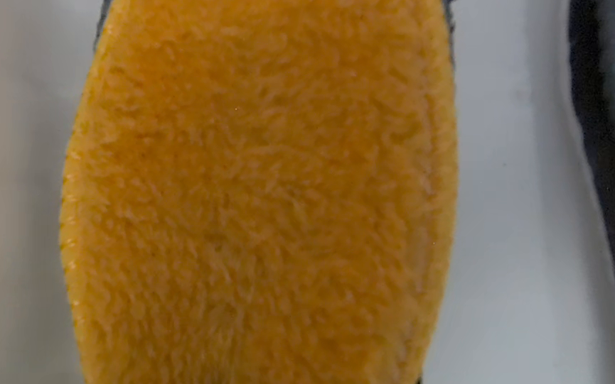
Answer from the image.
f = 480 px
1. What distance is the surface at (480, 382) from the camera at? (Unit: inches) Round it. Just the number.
5
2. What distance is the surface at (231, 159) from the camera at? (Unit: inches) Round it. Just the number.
3
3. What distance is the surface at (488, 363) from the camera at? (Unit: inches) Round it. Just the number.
5
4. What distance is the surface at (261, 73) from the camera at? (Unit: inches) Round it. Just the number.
3
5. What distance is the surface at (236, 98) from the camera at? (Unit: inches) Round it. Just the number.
3
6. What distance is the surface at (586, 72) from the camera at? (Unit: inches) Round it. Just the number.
4
